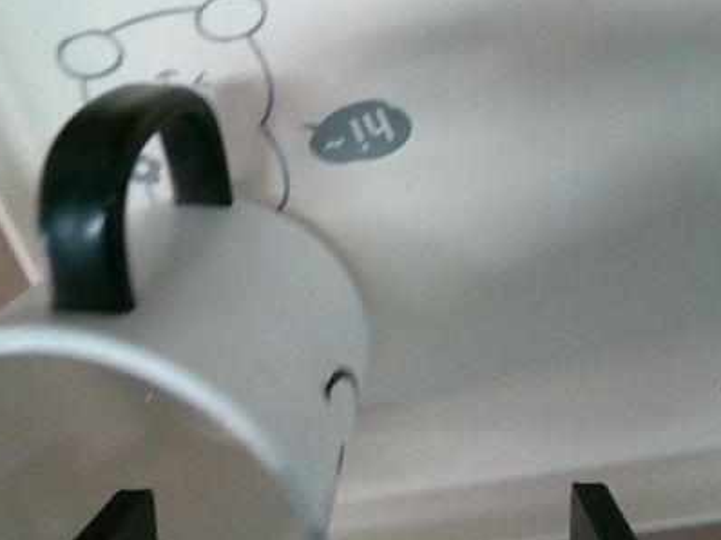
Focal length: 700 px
measured depth of the point at (421, 520) - 9.4 inches
pixel of the tray - (642, 66)
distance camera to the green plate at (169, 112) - green plate not visible
measured depth of the black handle - 5.0 inches
cup position in the image - (153, 410)
